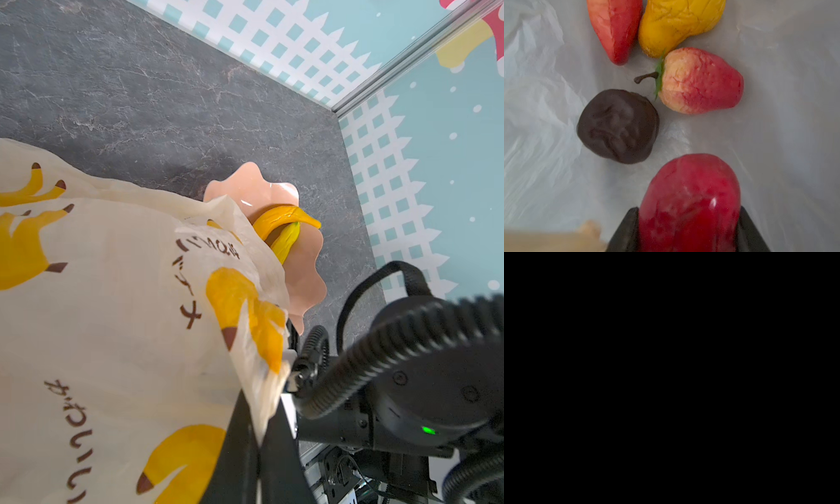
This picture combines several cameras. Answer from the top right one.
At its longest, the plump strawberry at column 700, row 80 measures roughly 7.1 cm.
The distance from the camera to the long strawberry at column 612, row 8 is 16.5 cm.
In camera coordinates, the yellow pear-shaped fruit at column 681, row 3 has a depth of 15.7 cm.
